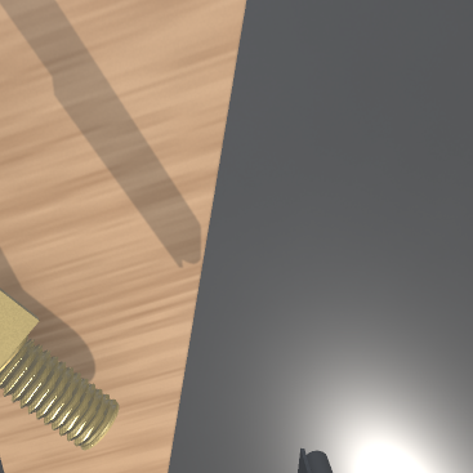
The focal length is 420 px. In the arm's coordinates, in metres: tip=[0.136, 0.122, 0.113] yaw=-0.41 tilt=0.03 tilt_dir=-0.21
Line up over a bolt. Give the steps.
Bolt: at (26, 371)
Spot straight below the gripper: (159, 388)
Offset right in the image ≈ -0.038 m
Offset up in the image ≈ 0.024 m
Image right, in the arm's axes = (cos(yaw), sin(yaw)) = (cos(-0.41), sin(-0.41)) = (0.917, -0.399)
Image up, in the arm's axes = (-sin(yaw), cos(yaw)) = (0.399, 0.917)
Move = offset right · image right + offset up · image up = -0.038 · (0.917, -0.399) + 0.024 · (0.399, 0.917) = (-0.025, 0.037) m
New position = tip + move = (0.136, 0.122) + (-0.025, 0.037) = (0.111, 0.159) m
Distance to move = √((-0.025)² + 0.037²) = 0.045 m
Lined up before the move (within 0.02 m)? 0.045 ≥ 0.02, so no
